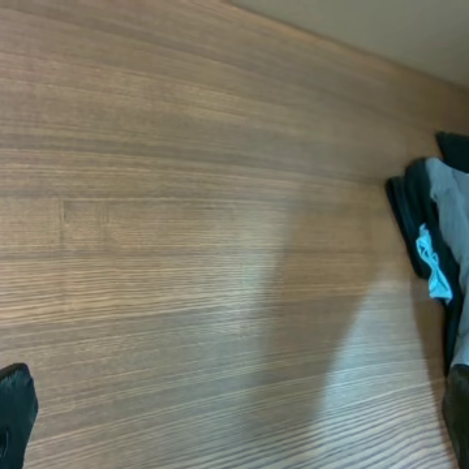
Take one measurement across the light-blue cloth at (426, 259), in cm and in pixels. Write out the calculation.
Real span ≈ 9.3 cm
Endpoints: (418, 236), (442, 299)
Apparent span = √((442 − 418)² + (299 − 236)²) = 67 px
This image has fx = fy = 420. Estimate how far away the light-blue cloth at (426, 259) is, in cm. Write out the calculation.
Depth = focal length × real span / apparent span = 420 × 9.3 / 67 = 58.3 cm
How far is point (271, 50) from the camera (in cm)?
55.4
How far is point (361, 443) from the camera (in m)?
0.453
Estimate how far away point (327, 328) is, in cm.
47.2
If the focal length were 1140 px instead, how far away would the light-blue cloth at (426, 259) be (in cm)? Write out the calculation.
Depth = focal length × real span / apparent span = 1140 × 9.3 / 67 = 158.2 cm
